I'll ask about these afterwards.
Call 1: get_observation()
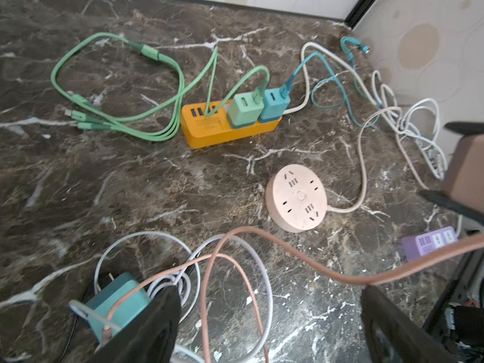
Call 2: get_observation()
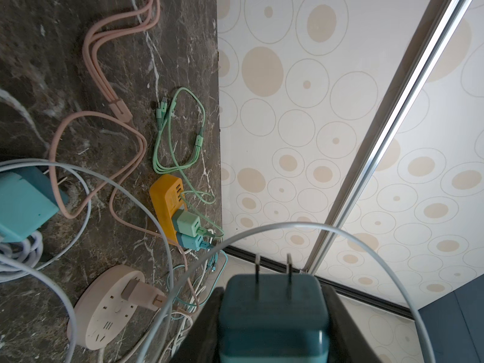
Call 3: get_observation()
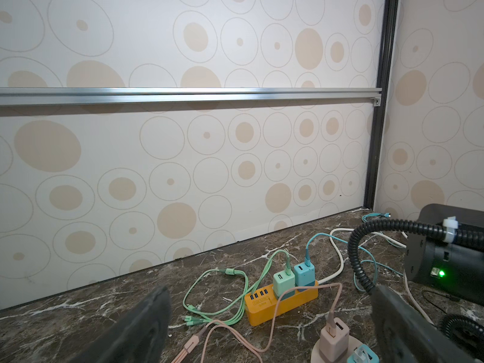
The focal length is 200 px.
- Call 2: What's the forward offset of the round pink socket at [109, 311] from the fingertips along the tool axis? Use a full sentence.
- The gripper's remaining advance to be level with the round pink socket at [109, 311] is 120 mm.
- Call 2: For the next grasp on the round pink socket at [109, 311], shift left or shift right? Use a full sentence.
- Relative to the gripper, the round pink socket at [109, 311] is on the left.
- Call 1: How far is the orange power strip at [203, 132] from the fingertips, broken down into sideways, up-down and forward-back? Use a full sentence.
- The hand-frame displacement from the fingertips to the orange power strip at [203, 132] is 90 mm to the left, 19 mm up and 220 mm forward.
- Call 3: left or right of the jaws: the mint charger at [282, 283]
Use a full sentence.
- To center on the mint charger at [282, 283], the arm must translate right.
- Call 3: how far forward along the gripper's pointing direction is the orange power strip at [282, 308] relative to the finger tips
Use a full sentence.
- For the fingertips to be even with the orange power strip at [282, 308], the arm must advance 197 mm.
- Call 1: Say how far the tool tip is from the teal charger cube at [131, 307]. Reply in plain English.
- Distance from the fingertips to the teal charger cube at [131, 307]: 168 mm.
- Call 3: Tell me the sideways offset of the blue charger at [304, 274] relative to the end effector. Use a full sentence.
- To be in line with the blue charger at [304, 274], the fingertips should slide 72 mm to the right.
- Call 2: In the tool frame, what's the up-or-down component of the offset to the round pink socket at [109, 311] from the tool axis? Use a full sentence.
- Aligning the fingers with the round pink socket at [109, 311], as seen in the wrist camera, takes a vertical move of 192 mm down.
